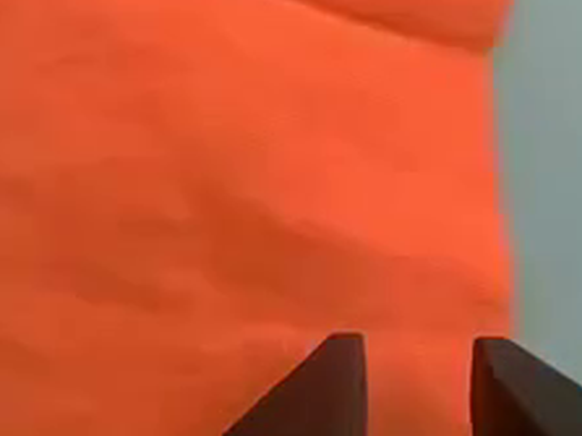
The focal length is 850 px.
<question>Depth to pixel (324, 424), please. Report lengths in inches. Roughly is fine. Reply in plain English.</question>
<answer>Measured from the camera, pixel (324, 424) is 3 in away.</answer>
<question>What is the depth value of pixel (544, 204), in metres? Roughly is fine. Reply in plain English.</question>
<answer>In this image, the depth of pixel (544, 204) is roughly 0.17 m.</answer>
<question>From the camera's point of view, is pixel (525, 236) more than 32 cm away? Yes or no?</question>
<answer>no</answer>
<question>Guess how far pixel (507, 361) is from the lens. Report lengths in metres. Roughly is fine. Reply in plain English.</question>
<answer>Pixel (507, 361) sits 0.09 m from the camera.</answer>
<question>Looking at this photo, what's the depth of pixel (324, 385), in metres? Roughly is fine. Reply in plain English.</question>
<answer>The depth of pixel (324, 385) is 0.09 m.</answer>
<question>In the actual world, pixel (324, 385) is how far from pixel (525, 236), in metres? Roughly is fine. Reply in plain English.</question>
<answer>The Euclidean distance from pixel (324, 385) to pixel (525, 236) measures 0.09 m.</answer>
